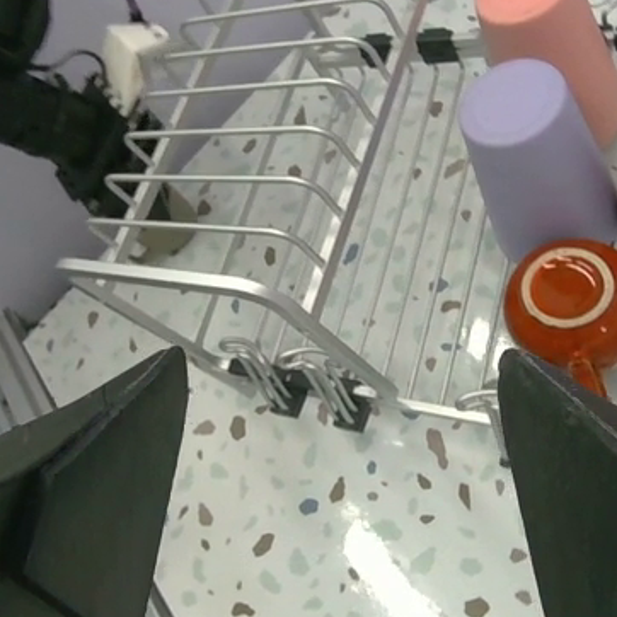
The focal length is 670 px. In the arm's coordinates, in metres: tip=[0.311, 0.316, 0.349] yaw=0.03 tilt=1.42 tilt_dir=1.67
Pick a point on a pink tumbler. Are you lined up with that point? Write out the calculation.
Pink tumbler: at (532, 5)
Going straight down, the gripper lands at: (573, 564)
Offset right in the image: about 0.050 m, ignoring height (the point only appears left of the landing spot because of the viewpoint)
Offset up in the image: about 0.278 m
Image right, in the arm's axes = (cos(yaw), sin(yaw)) = (cos(0.03), sin(0.03)) = (1.000, 0.030)
Image up, in the arm's axes = (-sin(yaw), cos(yaw)) = (-0.030, 1.000)
Move = offset right * image right + offset up * image up = 0.050 * (1.000, 0.030) + 0.278 * (-0.030, 1.000) = (0.042, 0.280) m
New position = tip + move = (0.311, 0.316) + (0.042, 0.280) = (0.353, 0.596) m
Distance to move = sqrt(0.042^2 + 0.280^2) = 0.283 m
Lined up (within 0.02 m)? 0.283 >= 0.02, so no
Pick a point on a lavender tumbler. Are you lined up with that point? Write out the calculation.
Lavender tumbler: at (541, 167)
Going straight down, the gripper lands at: (573, 564)
Offset right in the image: about 0.036 m, ignoring height (the point only appears left of the landing spot because of the viewpoint)
Offset up in the image: about 0.184 m
Image right, in the arm's axes = (cos(yaw), sin(yaw)) = (cos(0.03), sin(0.03)) = (1.000, 0.030)
Image up, in the arm's axes = (-sin(yaw), cos(yaw)) = (-0.030, 1.000)
Move = offset right * image right + offset up * image up = 0.036 * (1.000, 0.030) + 0.184 * (-0.030, 1.000) = (0.030, 0.185) m
New position = tip + move = (0.311, 0.316) + (0.030, 0.185) = (0.341, 0.501) m
Distance to move = sqrt(0.030^2 + 0.185^2) = 0.187 m
Lined up (within 0.02 m)? 0.187 >= 0.02, so no
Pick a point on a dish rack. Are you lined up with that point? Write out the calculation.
Dish rack: at (377, 316)
Going straight down, the gripper lands at: (573, 564)
Offset right in the image: about -0.123 m
Offset up in the image: about 0.197 m
Image right, in the arm's axes = (cos(yaw), sin(yaw)) = (cos(0.03), sin(0.03)) = (1.000, 0.030)
Image up, in the arm's axes = (-sin(yaw), cos(yaw)) = (-0.030, 1.000)
Move = offset right * image right + offset up * image up = -0.123 * (1.000, 0.030) + 0.197 * (-0.030, 1.000) = (-0.129, 0.193) m
New position = tip + move = (0.311, 0.316) + (-0.129, 0.193) = (0.182, 0.509) m
Distance to move = sqrt((-0.129)^2 + 0.193^2) = 0.232 m
Lined up (within 0.02 m)? 0.232 >= 0.02, so no
